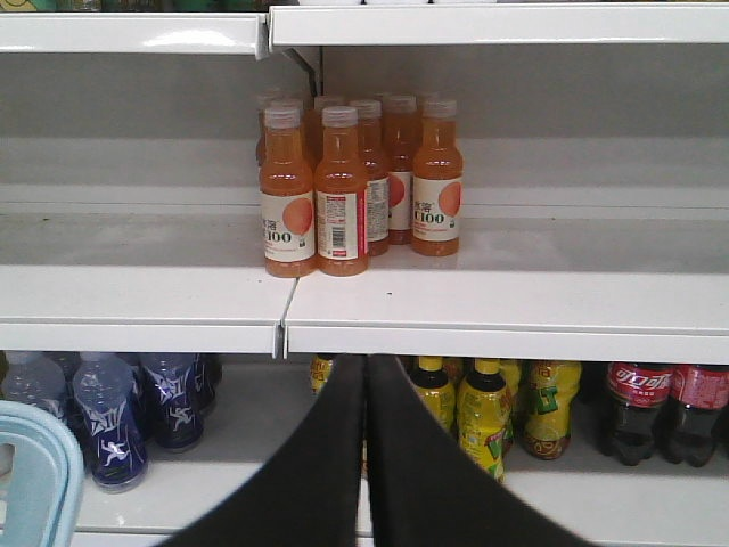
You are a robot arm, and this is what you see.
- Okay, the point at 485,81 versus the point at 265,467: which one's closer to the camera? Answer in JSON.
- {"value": "point at 265,467"}
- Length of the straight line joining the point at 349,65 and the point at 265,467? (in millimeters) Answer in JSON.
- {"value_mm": 798}
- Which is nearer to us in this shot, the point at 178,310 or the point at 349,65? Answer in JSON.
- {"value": "point at 178,310"}
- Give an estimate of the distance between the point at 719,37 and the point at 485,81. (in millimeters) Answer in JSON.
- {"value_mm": 386}
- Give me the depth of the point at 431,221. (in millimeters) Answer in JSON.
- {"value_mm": 720}
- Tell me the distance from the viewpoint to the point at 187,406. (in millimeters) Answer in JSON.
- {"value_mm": 816}
